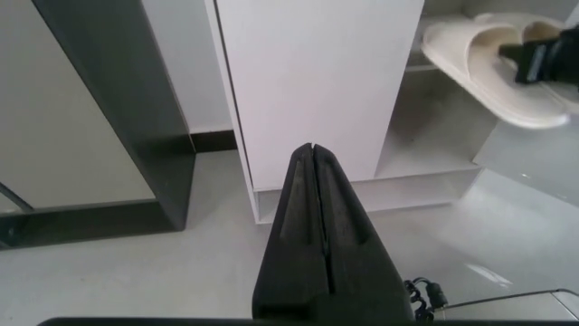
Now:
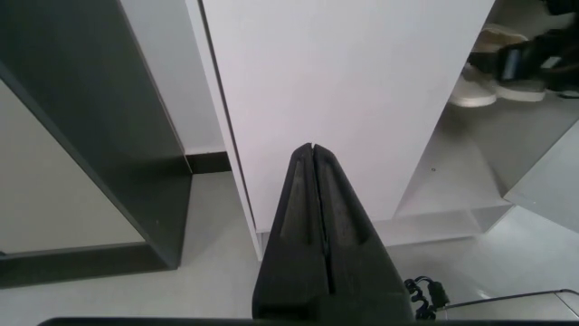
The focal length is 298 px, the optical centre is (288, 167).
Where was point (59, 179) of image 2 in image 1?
[88, 133]
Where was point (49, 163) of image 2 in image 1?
[81, 116]
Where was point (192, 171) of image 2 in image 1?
[195, 150]
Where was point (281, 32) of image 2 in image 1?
out of view
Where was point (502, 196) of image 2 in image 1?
[471, 160]
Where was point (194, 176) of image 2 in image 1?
[197, 154]
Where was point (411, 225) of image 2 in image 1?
[393, 192]
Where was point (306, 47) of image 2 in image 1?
[288, 13]
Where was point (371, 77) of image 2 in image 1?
[341, 39]
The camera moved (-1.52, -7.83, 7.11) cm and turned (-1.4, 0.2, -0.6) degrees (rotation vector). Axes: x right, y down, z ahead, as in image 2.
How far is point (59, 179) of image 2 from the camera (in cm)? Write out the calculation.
Match in image 1: (88, 133)
Lens distortion: small
Corrected for the turn = (88, 133) rotated by (1.4, -0.2, 0.6) degrees = (86, 123)
Parallax in y = 123 − 179 = -56 px
Pixels from centre = 123 − 167 = -44 px
Depth = (focal length × move down − pixels from centre × move ahead) / parallax = (298 × (-7.83) − (-44) × 7.11) / (-56) = (-2333.34 − (-312.84)) / (-56) = -2020.5 / (-56) = 36.1 cm
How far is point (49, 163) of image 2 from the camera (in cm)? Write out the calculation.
Match in image 1: (81, 116)
Lens distortion: small
Corrected for the turn = (81, 116) rotated by (1.4, -0.2, 0.6) degrees = (79, 106)
Parallax in y = 106 − 163 = -57 px
Pixels from centre = 106 − 167 = -61 px
Depth = (focal length × move down − pixels from centre × move ahead) / parallax = (298 × (-7.83) − (-61) × 7.11) / (-57) = (-2333.34 − (-433.71)) / (-57) = -1899.63 / (-57) = 33.3 cm
